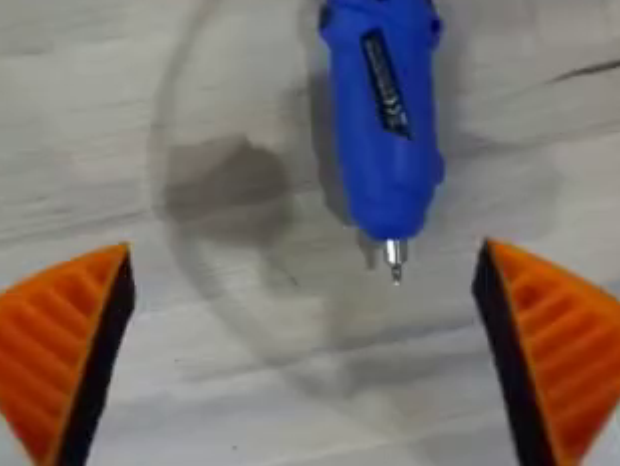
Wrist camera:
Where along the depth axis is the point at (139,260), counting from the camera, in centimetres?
37.4 centimetres or so.
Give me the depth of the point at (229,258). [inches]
About 14.8 inches.
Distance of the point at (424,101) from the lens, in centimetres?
Somewhere near 32.9 centimetres.
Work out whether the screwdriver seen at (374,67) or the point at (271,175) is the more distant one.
Looks like the point at (271,175).
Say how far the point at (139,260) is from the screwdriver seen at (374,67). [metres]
~0.154 metres
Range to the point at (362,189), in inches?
13.1 inches from the camera.
